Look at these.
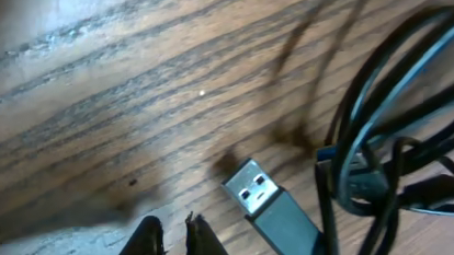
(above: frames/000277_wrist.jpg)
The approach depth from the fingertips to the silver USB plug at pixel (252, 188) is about 1.7 cm.
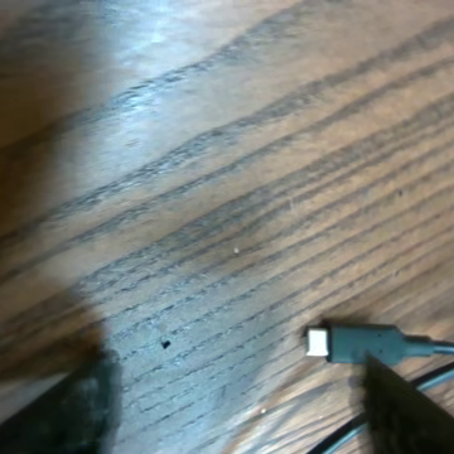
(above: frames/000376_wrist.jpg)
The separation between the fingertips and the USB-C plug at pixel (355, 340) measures 5.2 cm.
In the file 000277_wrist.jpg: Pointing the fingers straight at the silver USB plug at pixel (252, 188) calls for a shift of 2.4 cm right and 0.2 cm up.
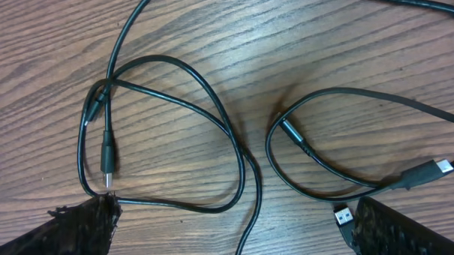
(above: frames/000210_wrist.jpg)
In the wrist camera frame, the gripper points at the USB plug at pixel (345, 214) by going down.
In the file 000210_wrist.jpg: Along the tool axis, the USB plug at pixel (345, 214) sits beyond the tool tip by 7.5 cm.
